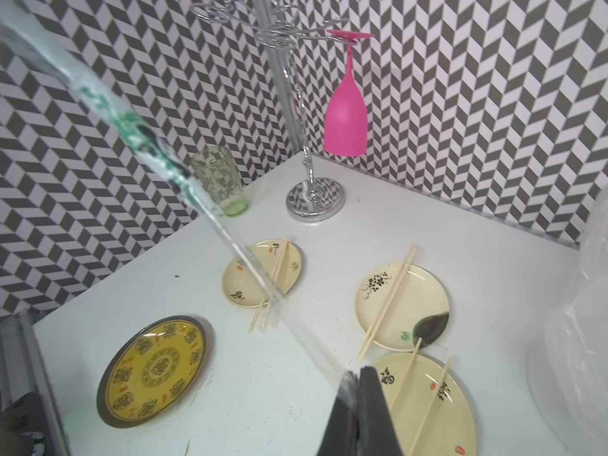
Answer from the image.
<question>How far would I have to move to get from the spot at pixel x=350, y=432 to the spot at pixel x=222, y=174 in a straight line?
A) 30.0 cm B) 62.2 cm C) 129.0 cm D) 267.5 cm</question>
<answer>B) 62.2 cm</answer>
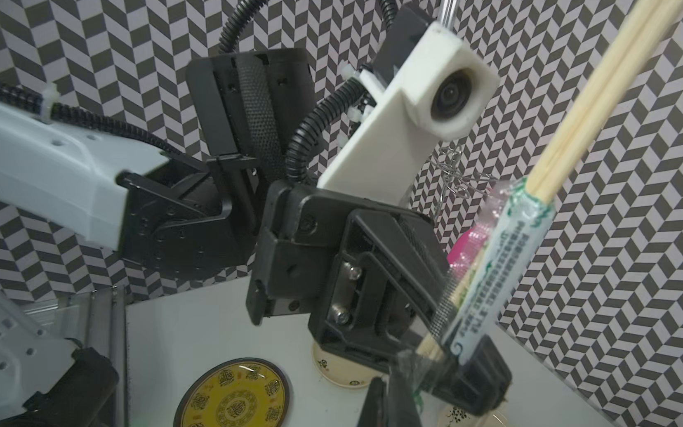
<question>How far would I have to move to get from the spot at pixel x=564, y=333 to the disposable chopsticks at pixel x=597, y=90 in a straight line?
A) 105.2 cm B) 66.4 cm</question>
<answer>B) 66.4 cm</answer>
